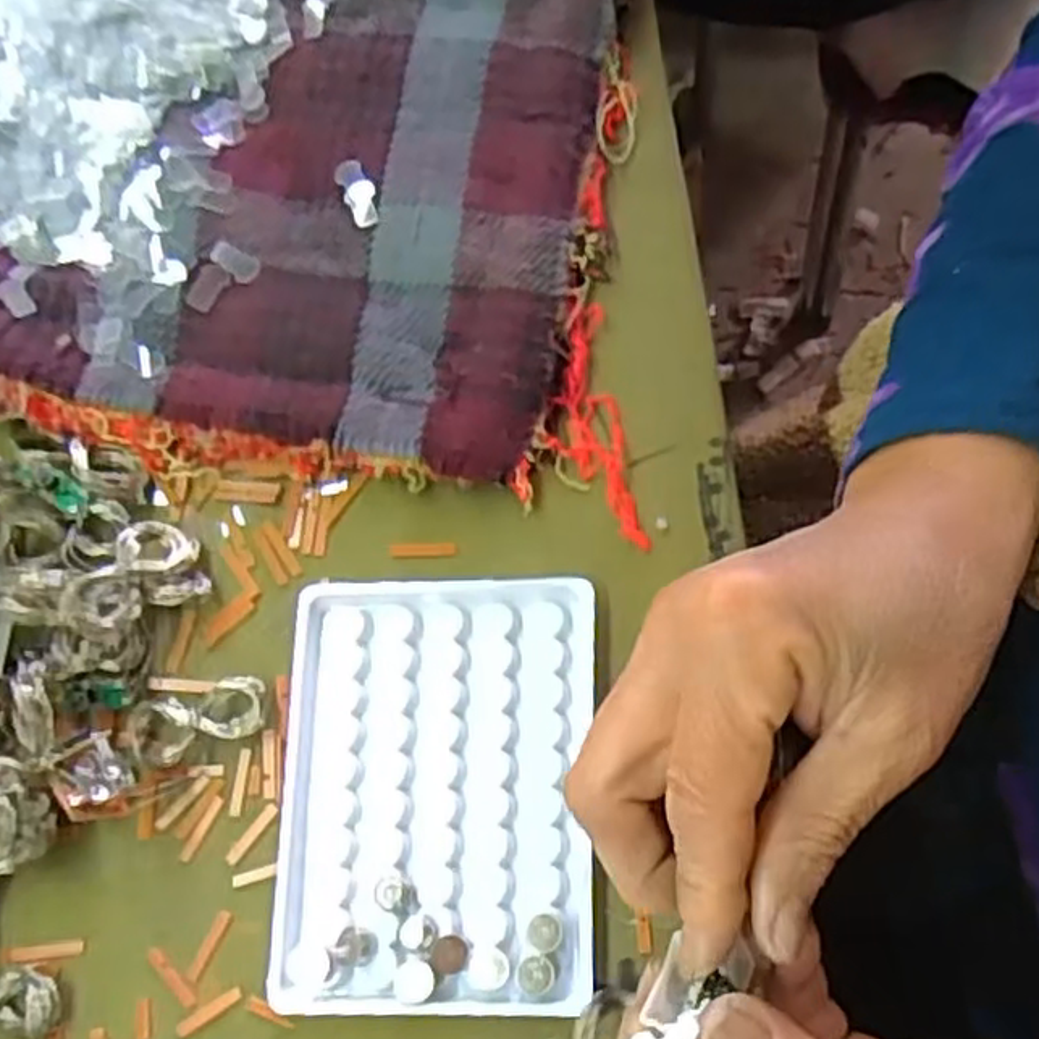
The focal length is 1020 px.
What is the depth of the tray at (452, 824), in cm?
30.9
